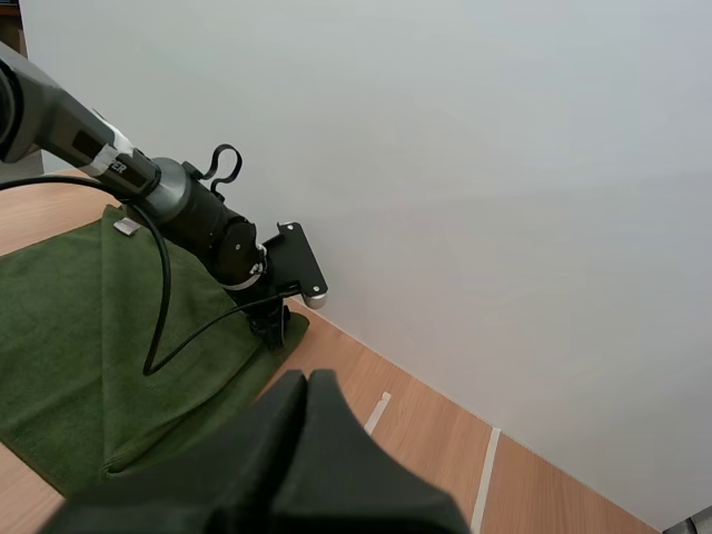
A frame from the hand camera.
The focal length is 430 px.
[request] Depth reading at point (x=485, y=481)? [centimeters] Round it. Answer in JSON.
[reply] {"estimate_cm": 56}
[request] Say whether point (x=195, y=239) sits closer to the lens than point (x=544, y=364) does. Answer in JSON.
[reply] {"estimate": true}
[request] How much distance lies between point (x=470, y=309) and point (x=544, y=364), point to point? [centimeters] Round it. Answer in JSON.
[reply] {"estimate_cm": 12}
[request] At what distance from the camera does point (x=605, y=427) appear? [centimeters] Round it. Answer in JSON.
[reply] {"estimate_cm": 56}
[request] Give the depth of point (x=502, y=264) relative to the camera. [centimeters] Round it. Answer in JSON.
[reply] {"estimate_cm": 52}
